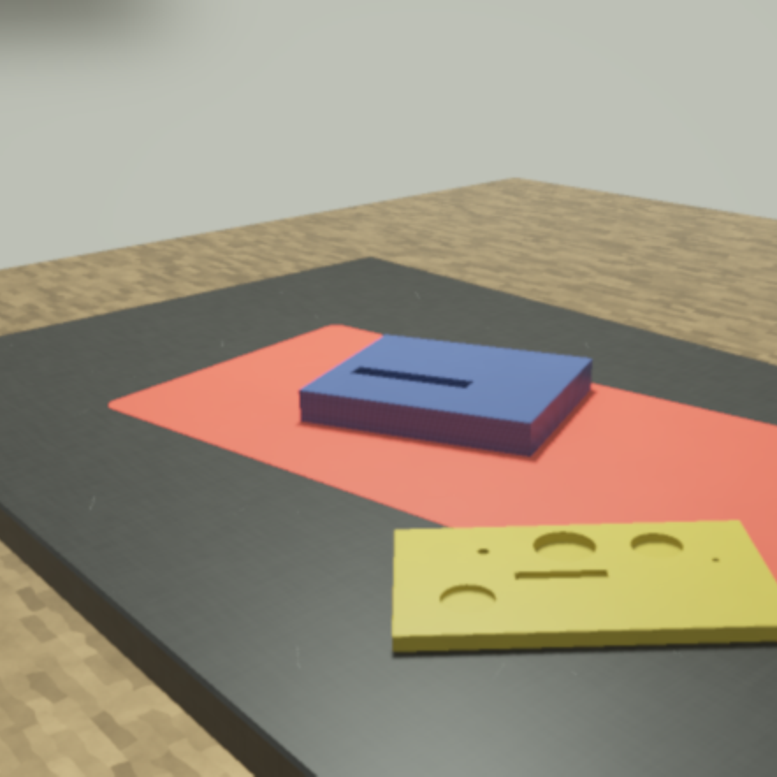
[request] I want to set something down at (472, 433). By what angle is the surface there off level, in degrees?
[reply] Around 90°
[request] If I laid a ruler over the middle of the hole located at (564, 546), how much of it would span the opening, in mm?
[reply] Around 34 mm
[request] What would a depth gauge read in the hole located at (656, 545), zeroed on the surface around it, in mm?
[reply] Around 5 mm
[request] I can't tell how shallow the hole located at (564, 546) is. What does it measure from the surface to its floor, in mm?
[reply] Around 6 mm
